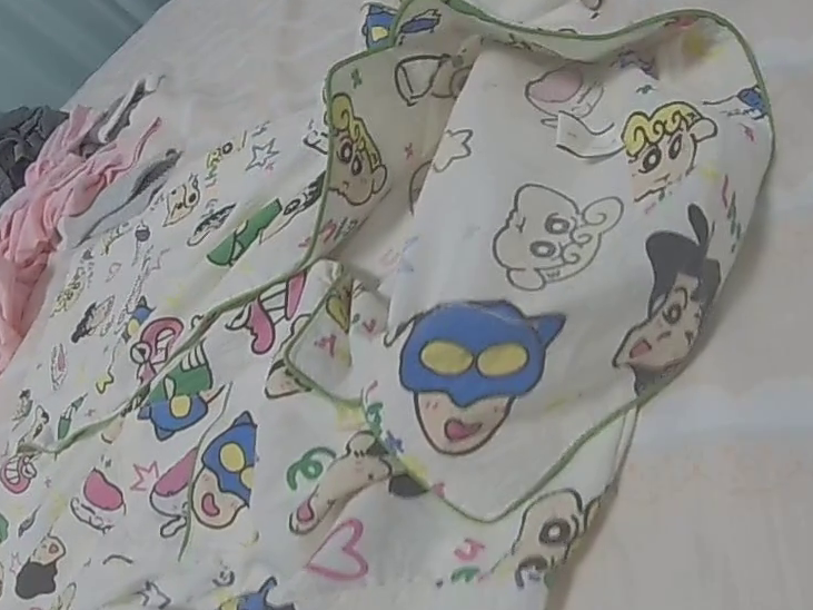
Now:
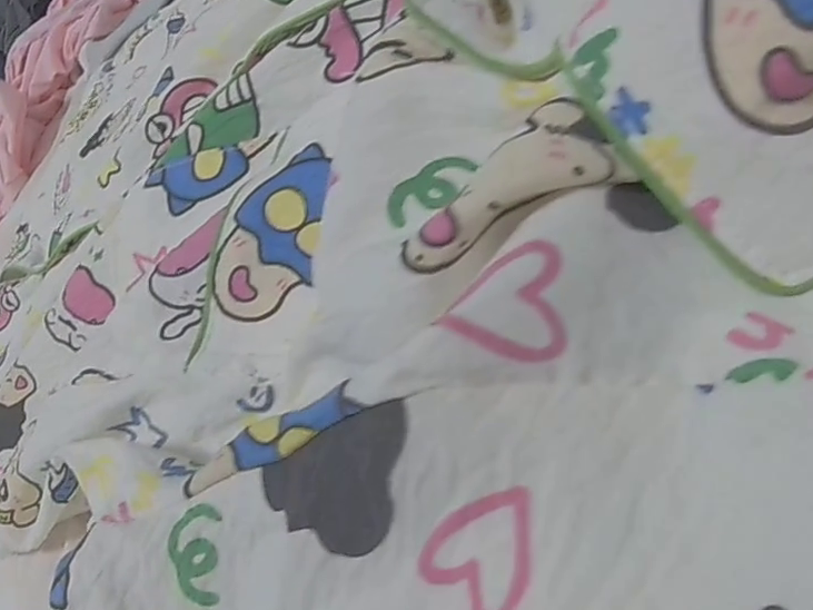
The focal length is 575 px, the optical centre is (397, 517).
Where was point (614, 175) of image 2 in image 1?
[391, 472]
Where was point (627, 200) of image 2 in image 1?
[400, 484]
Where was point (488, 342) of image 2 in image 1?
[329, 575]
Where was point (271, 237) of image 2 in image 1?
[225, 475]
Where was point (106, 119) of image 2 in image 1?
[90, 307]
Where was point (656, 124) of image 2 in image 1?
[406, 449]
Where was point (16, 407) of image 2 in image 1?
[49, 566]
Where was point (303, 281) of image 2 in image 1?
[246, 505]
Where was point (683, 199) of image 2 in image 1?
[426, 482]
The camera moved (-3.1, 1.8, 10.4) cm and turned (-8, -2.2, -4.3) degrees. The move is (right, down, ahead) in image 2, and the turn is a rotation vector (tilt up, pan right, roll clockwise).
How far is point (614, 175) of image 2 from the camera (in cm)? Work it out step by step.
Match in image 1: (391, 472)
Lens distortion: too large to triangulate
Estimated depth ≈ 8.6 cm
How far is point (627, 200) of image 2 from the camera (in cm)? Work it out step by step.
Match in image 1: (400, 484)
Lens distortion: too large to triangulate
Estimated depth ≈ 8.7 cm
